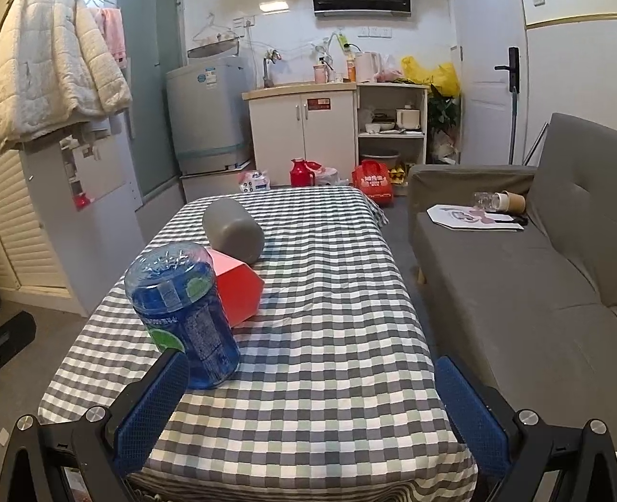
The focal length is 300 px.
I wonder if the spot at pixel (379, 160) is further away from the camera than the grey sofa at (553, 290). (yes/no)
Yes
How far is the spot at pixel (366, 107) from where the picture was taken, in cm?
192.1 centimeters
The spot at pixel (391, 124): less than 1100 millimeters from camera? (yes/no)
No
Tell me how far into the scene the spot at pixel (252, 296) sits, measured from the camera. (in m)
0.290 meters
